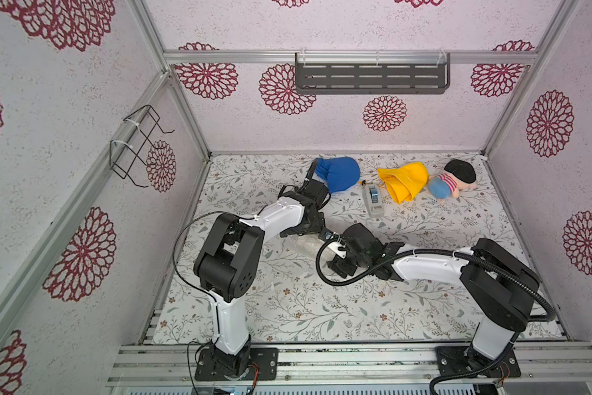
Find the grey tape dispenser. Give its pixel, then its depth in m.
(374, 192), 1.040 m
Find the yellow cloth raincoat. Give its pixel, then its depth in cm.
(403, 182), 104.5 cm
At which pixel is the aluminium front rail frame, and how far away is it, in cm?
(302, 364), 77.2 cm
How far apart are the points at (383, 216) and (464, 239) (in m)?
0.276
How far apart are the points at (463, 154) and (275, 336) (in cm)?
98.5
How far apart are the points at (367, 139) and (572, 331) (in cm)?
90.2
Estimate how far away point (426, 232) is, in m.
1.006
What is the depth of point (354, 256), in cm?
76.5
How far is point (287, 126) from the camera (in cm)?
118.6
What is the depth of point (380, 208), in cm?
102.1
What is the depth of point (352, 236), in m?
0.698
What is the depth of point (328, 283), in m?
0.695
